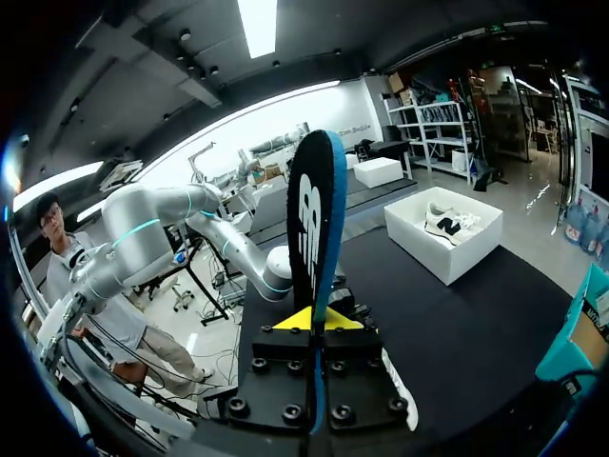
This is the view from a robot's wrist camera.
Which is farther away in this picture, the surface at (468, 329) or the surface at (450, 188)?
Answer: the surface at (450, 188)
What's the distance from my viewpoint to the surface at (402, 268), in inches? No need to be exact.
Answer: 25 in
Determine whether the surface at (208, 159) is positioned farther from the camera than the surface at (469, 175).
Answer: yes
